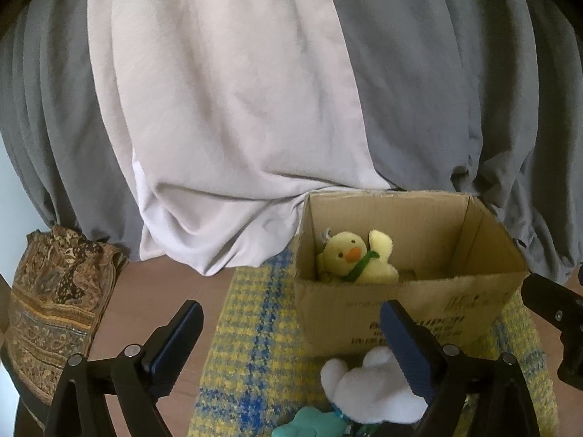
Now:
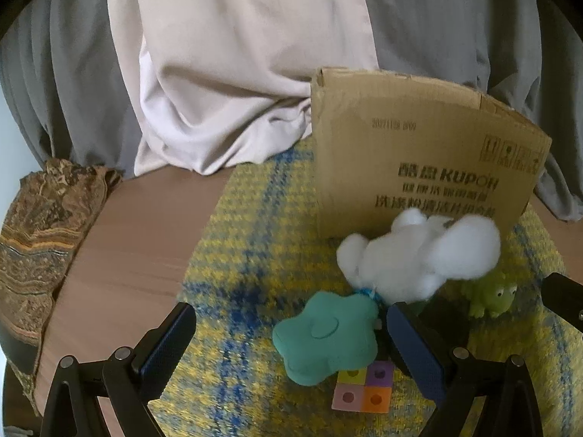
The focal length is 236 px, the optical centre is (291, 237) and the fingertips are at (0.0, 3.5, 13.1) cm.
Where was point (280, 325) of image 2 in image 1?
[276, 430]
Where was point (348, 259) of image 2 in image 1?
[328, 383]
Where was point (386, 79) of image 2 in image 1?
[372, 201]
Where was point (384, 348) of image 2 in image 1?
out of view
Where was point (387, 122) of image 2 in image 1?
[359, 303]
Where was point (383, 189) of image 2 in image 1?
[357, 335]
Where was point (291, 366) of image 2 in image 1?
out of view
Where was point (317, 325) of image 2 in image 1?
[301, 433]
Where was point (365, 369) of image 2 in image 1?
out of view
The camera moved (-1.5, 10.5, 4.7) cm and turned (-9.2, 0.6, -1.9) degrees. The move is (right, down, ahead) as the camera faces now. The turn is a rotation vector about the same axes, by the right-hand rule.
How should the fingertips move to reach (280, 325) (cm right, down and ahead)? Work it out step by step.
Match in image 1: (276, 430)
Lens distortion: too large to triangulate
Depth by eye ≈ 16.7 cm
Right of the camera ≈ -0.8 cm
Down from the camera ≈ 6.6 cm
From the fingertips = (right, down, depth) − fingertips = (-0.8, 6.6, 16.7) − (0.0, 3.5, 13.1) = (-0.8, 3.1, 3.6) cm
Between the fingers? no
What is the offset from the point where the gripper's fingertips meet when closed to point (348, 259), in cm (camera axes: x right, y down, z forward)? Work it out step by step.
Match in image 1: (328, 383)
Lens distortion: too large to triangulate
Depth by eye ≈ 20.0 cm
Right of the camera = (x − centre x) × depth / focal length = (348 − 291) × 20.0 / 236 = 4.8 cm
Down from the camera = (y − centre y) × depth / focal length = (259 − 237) × 20.0 / 236 = 1.9 cm
From the fingertips = (right, down, depth) − fingertips = (4.8, 1.9, 20.0) − (0.0, 3.5, 13.1) = (4.8, -1.6, 6.9) cm
Between the fingers? no
